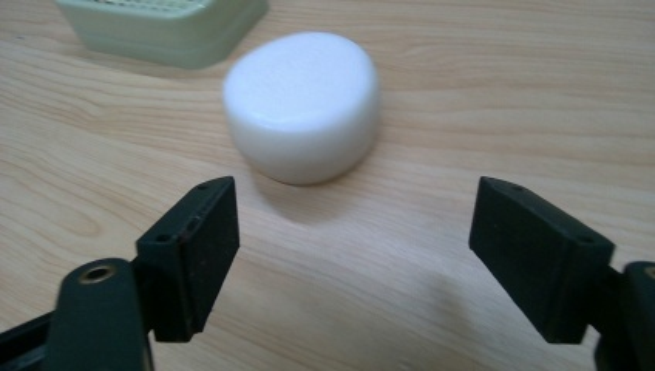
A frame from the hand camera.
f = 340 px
For the round white soap bar at 302,96 versus the soap dish at 183,34, closer to the camera is the round white soap bar.
A grasp on the round white soap bar at 302,96 requires a jaw opening of about 59mm.
